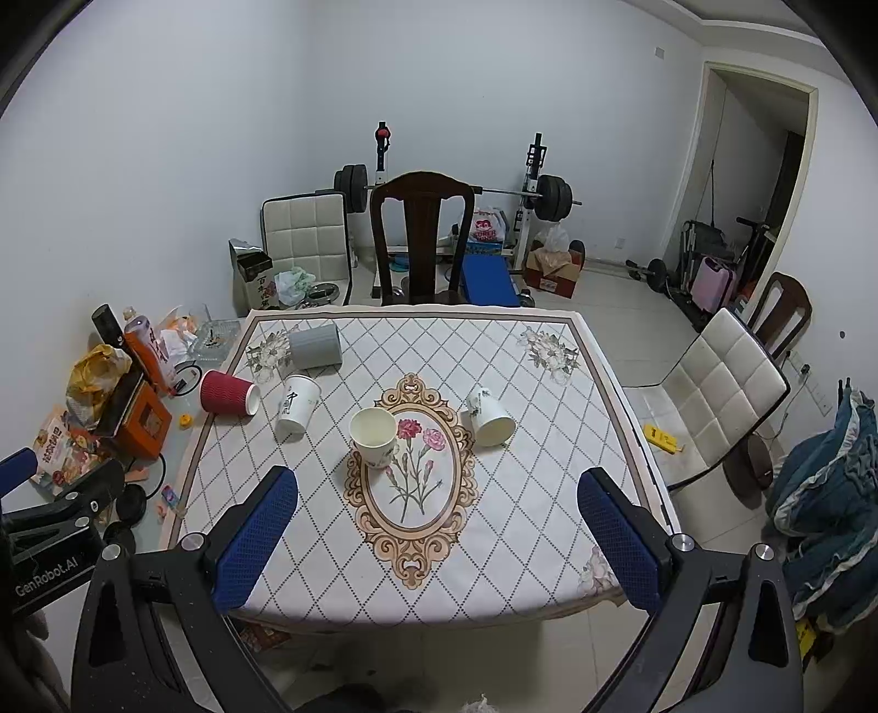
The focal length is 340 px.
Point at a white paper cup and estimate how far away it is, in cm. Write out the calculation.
Pixel: (373, 426)
Edges: (351, 438), (396, 438)
Size in the image = 396 - 351 = 45 px
Physical size ≈ 6.8 cm
Depth = focal length * physical size / size in the image = 340 * 6.8 / 45 = 51.4 cm
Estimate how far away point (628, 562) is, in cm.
7.5
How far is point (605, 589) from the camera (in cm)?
39.5
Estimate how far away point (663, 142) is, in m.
1.773
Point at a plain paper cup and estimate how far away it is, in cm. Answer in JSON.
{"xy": [303, 392], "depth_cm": 56.5}
